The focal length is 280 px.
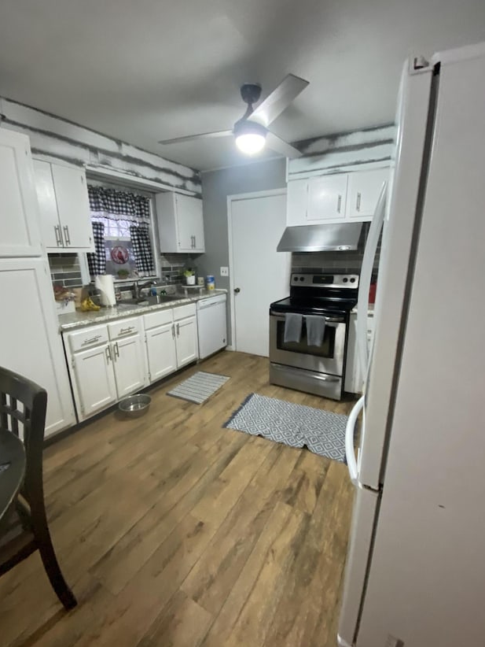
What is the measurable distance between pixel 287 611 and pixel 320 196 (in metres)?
3.12

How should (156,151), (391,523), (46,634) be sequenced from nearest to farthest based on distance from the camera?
(391,523)
(46,634)
(156,151)

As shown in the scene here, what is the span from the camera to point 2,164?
1.72m

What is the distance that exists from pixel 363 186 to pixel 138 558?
10.8 feet

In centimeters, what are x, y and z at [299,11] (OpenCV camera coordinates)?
(27, -146, 132)

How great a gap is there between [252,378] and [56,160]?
2760 millimetres

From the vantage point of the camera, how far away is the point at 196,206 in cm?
387

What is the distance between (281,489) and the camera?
179 centimetres

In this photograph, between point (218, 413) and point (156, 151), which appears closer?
point (218, 413)

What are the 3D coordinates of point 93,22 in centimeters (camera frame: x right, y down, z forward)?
(-73, -147, 139)

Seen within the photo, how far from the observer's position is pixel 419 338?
2.20 ft

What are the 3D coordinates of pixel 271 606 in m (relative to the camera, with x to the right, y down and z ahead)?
(0.12, 1.20, 1.21)

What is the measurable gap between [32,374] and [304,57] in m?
2.65

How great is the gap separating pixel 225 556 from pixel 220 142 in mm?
3320

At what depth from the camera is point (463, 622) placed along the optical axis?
0.80m

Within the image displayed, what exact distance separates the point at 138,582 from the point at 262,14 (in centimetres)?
271

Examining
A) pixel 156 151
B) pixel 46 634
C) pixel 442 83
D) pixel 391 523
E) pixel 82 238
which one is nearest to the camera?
pixel 442 83

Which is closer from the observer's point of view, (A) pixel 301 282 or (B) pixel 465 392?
(B) pixel 465 392

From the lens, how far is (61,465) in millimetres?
2017

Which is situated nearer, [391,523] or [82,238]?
[391,523]

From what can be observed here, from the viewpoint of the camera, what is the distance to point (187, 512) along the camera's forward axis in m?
1.65

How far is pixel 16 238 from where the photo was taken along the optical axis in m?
1.82

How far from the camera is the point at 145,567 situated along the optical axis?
53.9 inches
